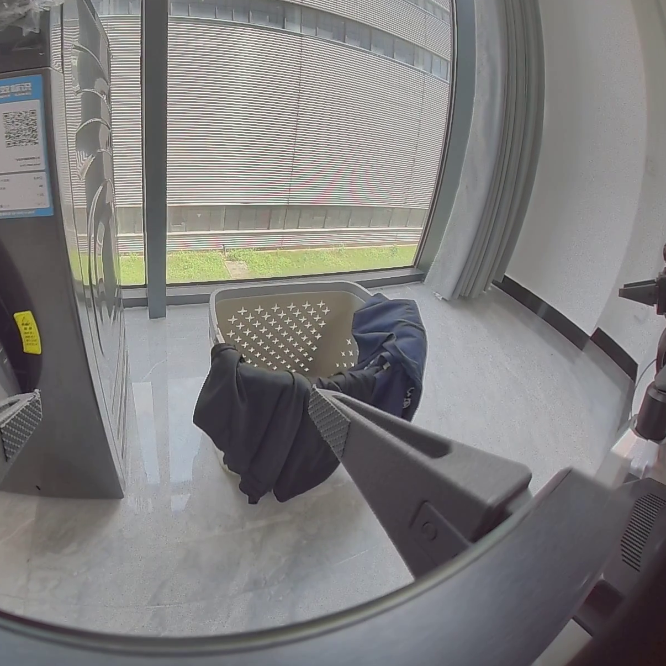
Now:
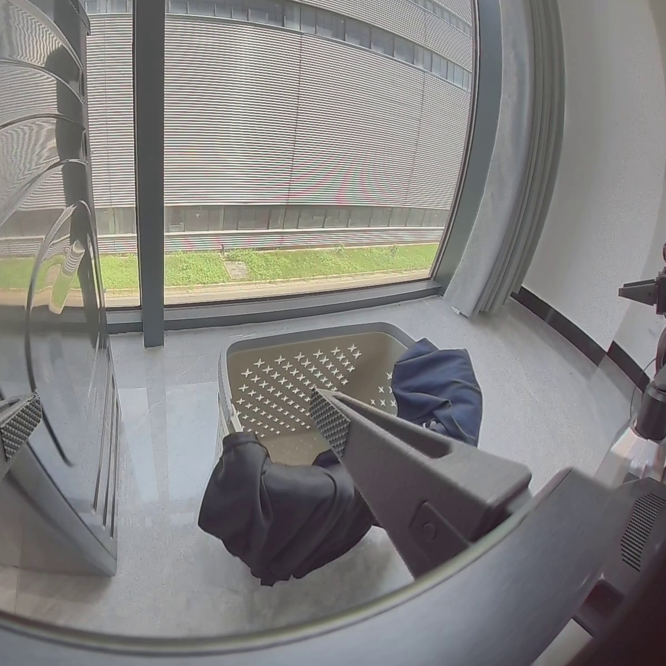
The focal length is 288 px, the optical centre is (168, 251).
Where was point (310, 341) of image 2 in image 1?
[283, 294]
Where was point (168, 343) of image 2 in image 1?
[170, 315]
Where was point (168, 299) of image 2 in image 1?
[170, 282]
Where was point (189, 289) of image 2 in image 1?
[188, 270]
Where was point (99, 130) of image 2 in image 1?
[108, 132]
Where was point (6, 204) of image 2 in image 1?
[84, 165]
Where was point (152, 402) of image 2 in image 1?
[156, 361]
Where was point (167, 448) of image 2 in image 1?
[168, 397]
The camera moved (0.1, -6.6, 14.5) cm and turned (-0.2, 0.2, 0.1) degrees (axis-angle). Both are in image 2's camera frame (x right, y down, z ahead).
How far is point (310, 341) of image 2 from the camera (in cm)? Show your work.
Same point in image 1: (283, 294)
Lens distortion: too large to triangulate
Estimated depth ≈ 46.9 cm
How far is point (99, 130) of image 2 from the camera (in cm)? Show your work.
Same point in image 1: (108, 132)
Lens distortion: too large to triangulate
Estimated depth ≈ 74.4 cm
